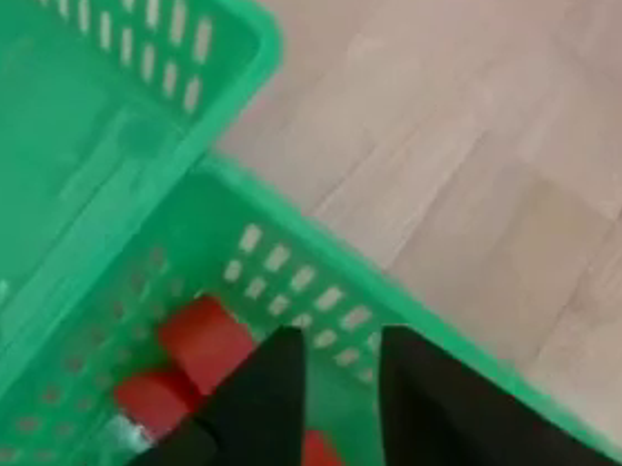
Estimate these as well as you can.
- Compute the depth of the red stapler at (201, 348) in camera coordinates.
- Roughly 176 millimeters from the viewpoint.
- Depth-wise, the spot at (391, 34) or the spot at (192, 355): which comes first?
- The spot at (192, 355) is closer.
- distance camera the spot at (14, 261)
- 183 millimeters or so.
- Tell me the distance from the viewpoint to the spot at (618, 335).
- It's about 210 millimeters away.
